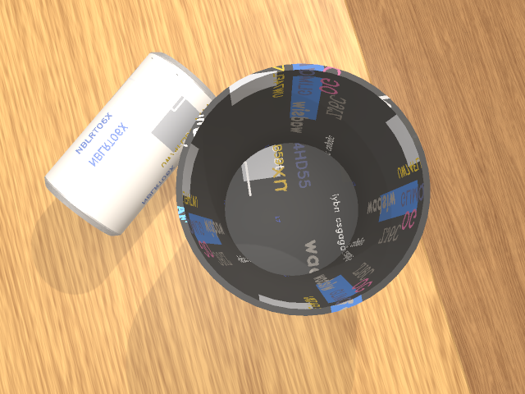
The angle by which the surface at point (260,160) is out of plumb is 90 deg.
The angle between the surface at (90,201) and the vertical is 70 deg.
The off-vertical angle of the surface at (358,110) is 8 deg.
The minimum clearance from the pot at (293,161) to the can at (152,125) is 2.4 cm.
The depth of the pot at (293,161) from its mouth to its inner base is 11.6 cm.
